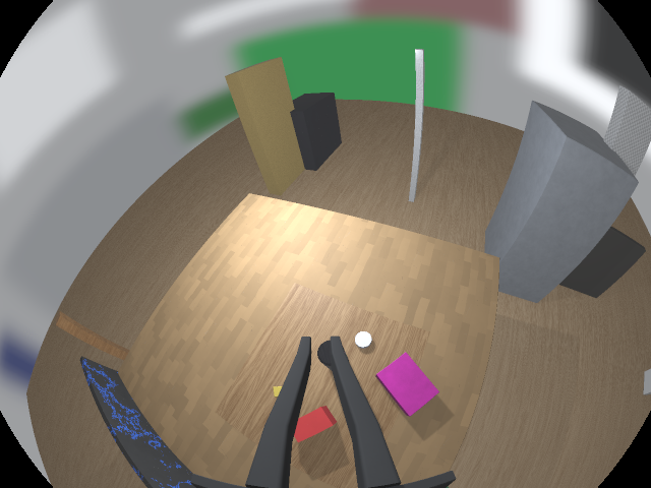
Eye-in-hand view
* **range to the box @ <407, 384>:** 15.7 inches
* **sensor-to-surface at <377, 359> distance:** 19.4 inches
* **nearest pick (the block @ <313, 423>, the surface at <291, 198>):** The block @ <313, 423>
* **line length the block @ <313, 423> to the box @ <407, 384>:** 8.4 inches
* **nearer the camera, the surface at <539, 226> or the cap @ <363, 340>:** The cap @ <363, 340>
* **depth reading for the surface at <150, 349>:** 22.6 inches
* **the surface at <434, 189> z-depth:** 78.1 inches
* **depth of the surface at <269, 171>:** 80.7 inches
